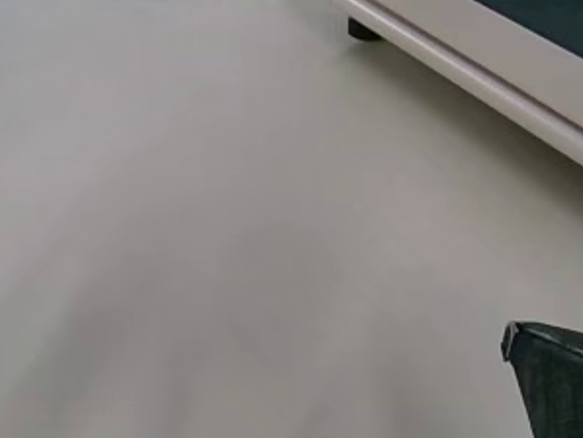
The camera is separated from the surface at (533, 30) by 24.4 centimeters.
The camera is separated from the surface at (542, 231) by 24.2 centimeters.
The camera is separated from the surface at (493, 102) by 25.6 centimeters.
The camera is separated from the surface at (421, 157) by 26.7 centimeters.
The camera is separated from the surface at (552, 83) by 24.1 centimeters.
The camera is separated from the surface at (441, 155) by 26.9 centimeters.
